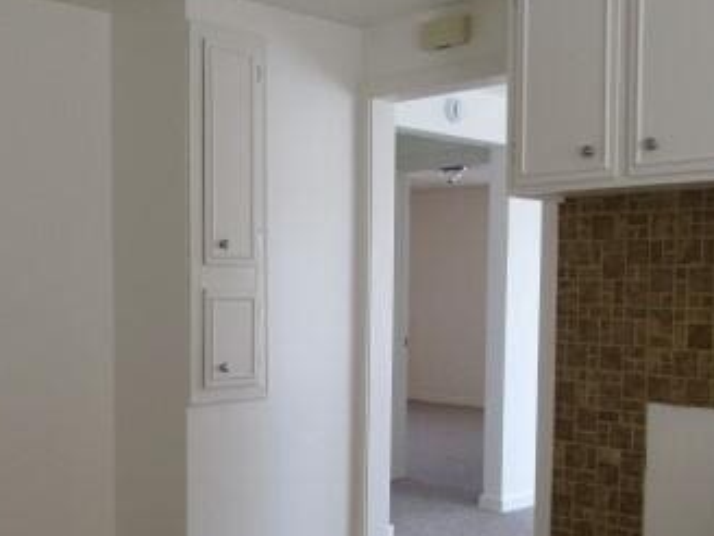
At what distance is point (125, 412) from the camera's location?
390cm

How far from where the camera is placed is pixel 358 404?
421 cm

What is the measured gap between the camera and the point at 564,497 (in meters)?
3.53

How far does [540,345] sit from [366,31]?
154 cm

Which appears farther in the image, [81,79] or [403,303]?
[403,303]

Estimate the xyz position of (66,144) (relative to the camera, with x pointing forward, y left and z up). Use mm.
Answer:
(3836, 1136, 478)

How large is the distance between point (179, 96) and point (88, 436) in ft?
4.56

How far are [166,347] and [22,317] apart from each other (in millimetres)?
564

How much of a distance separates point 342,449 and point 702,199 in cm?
178

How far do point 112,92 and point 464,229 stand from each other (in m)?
7.49

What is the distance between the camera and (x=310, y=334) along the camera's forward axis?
13.2 ft

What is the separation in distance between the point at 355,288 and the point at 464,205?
23.1 ft

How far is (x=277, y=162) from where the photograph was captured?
3.92 meters

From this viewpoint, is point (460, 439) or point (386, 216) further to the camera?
point (460, 439)

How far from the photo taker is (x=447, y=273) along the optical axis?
11.3 meters

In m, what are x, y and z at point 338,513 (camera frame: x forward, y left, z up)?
(4.15, 0.08, -1.05)

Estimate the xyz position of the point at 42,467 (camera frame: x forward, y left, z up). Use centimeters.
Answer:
(373, 123, -78)

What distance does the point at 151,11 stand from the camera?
3.79m

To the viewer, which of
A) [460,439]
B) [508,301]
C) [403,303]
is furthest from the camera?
[460,439]

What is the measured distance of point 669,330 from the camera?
10.8 ft

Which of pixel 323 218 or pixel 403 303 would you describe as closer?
pixel 323 218

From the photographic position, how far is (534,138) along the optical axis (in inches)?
129

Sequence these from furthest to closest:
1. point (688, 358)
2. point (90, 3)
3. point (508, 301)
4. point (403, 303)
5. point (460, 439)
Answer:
1. point (460, 439)
2. point (403, 303)
3. point (508, 301)
4. point (90, 3)
5. point (688, 358)
